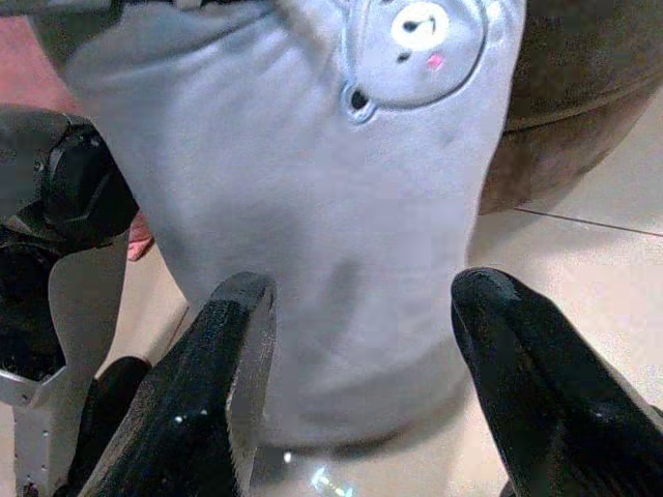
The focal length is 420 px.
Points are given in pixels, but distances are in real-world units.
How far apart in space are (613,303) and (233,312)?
0.553 metres

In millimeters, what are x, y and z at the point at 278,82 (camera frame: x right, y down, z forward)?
(-22, -70, 178)

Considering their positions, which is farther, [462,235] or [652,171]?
[652,171]

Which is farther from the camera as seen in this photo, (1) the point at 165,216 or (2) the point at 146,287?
(2) the point at 146,287

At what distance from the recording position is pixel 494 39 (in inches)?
7.54

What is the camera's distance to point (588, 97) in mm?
350

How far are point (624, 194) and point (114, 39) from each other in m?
0.638

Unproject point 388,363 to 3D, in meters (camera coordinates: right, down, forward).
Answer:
(0.043, 0.085, 0.301)

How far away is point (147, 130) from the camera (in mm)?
194

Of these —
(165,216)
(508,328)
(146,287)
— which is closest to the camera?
(508,328)

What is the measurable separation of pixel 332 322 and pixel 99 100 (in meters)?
0.178

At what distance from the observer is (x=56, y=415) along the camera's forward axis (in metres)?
0.349

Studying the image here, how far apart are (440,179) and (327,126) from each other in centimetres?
7.1

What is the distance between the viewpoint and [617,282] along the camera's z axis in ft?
1.666

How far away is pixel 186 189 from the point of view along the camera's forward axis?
0.209 meters

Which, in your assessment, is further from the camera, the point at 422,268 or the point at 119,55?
the point at 422,268

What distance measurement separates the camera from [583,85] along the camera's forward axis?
0.332 metres

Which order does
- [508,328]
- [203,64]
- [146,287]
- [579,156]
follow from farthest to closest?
[146,287] → [579,156] → [203,64] → [508,328]

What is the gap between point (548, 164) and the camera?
17.00 inches

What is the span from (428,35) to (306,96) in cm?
5.8

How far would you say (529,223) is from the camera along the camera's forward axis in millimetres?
562

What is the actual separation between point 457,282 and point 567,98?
1.061 ft

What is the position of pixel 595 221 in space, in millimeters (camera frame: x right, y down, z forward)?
(356, -34, 555)
